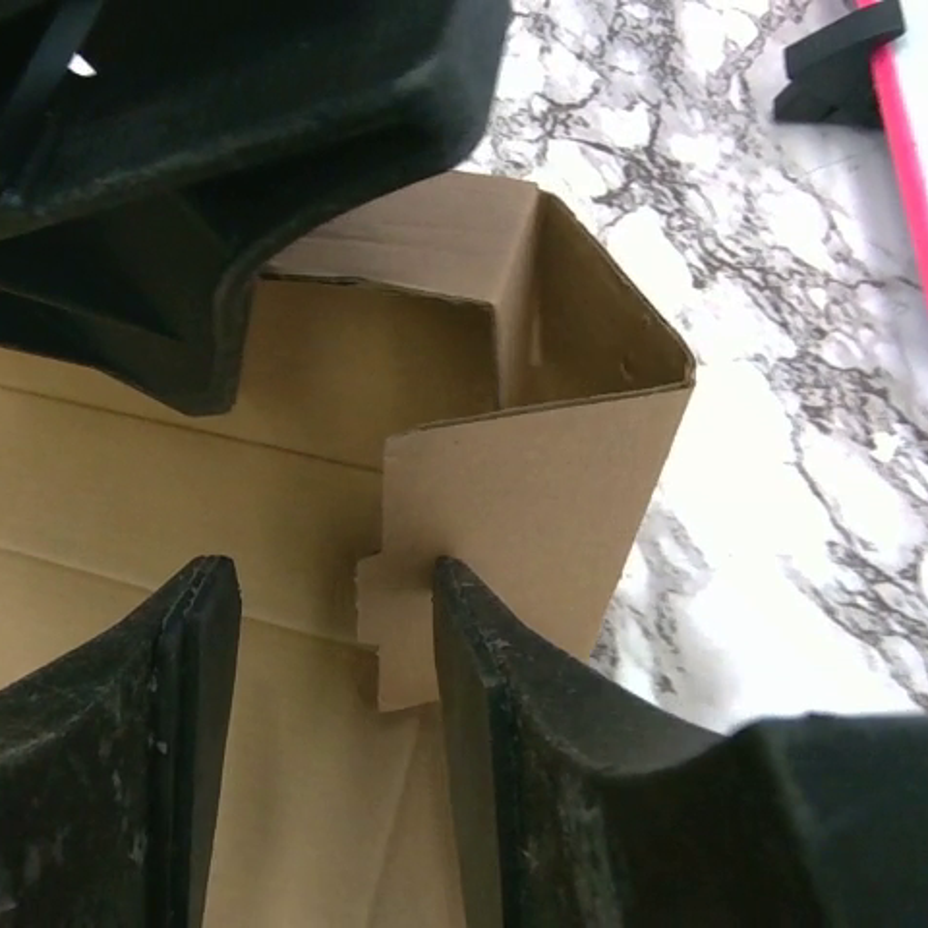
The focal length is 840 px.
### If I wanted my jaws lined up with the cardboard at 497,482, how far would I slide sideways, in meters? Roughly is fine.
0.03 m to the right

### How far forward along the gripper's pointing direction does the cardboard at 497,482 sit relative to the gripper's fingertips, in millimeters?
5 mm

